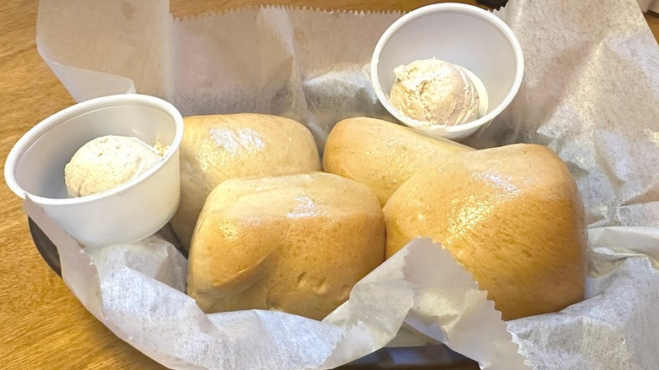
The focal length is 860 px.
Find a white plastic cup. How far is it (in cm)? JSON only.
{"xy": [112, 204], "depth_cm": 32.1}
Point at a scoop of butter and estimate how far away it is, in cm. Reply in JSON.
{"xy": [107, 164], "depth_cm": 33.5}
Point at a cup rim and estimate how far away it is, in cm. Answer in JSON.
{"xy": [77, 112], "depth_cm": 34.8}
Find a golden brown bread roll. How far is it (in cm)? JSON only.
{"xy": [501, 224], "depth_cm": 32.7}
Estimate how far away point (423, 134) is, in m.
0.40
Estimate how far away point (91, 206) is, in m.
0.32
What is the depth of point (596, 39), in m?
0.40
